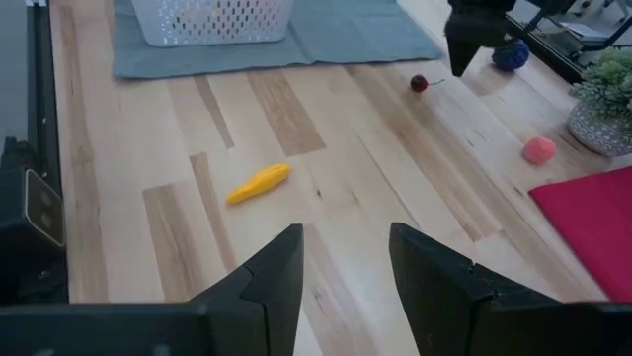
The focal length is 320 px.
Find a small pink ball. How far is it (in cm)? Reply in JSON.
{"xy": [538, 152], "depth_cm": 38.3}
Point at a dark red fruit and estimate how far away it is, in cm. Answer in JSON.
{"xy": [418, 82], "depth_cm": 42.8}
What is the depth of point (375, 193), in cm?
31.4
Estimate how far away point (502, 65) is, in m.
0.510
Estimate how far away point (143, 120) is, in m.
0.305
